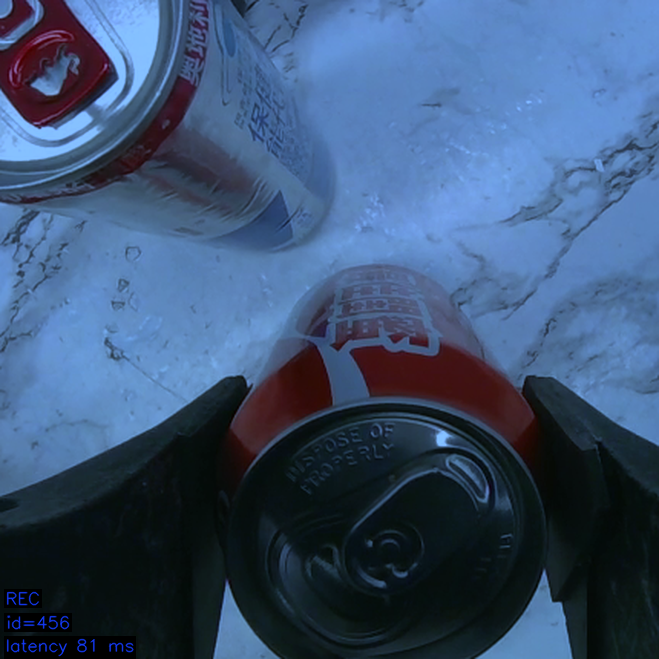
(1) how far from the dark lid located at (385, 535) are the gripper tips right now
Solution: 5.5 cm.
